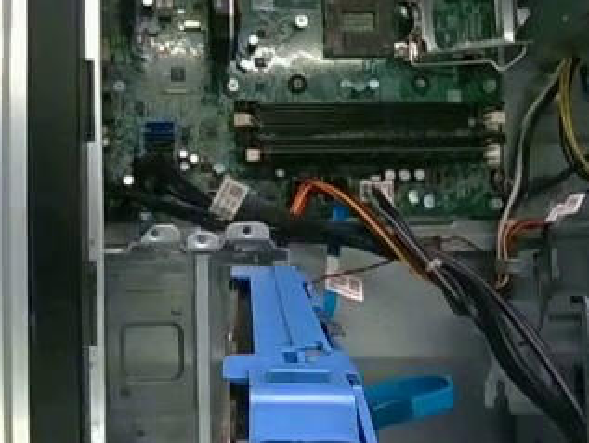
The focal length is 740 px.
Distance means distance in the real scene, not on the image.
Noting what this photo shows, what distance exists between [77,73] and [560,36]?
0.27 m

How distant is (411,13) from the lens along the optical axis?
0.45 m

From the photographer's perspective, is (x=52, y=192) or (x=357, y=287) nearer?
(x=52, y=192)

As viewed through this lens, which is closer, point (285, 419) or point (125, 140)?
point (285, 419)

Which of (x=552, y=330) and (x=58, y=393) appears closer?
(x=58, y=393)

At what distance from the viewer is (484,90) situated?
45.5cm

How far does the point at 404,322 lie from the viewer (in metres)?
0.46

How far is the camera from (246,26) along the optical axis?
17.28 inches

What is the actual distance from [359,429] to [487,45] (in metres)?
0.36

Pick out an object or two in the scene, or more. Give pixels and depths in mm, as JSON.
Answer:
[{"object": "disk", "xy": [301, 395], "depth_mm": 124}]

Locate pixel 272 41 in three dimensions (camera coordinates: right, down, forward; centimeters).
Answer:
(-1.4, -10.7, 44.1)

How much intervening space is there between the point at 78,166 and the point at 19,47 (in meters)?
0.21

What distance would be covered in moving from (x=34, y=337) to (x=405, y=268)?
0.26 metres

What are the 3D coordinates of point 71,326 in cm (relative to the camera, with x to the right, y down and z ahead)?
(-8.1, 3.8, 26.3)

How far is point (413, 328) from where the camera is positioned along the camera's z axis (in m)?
0.46

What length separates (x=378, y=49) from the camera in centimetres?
44.7

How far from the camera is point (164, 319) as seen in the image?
43.5 cm

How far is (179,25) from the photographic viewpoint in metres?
0.43
